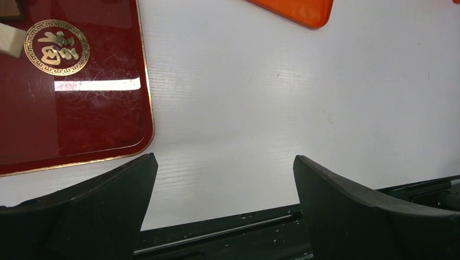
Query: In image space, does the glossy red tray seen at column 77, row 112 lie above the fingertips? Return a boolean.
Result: True.
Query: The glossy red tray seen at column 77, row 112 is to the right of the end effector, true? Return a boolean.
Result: False
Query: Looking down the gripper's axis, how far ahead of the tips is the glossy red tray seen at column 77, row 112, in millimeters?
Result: 89 mm.
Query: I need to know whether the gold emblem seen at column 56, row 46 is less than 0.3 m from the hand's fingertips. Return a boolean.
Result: True
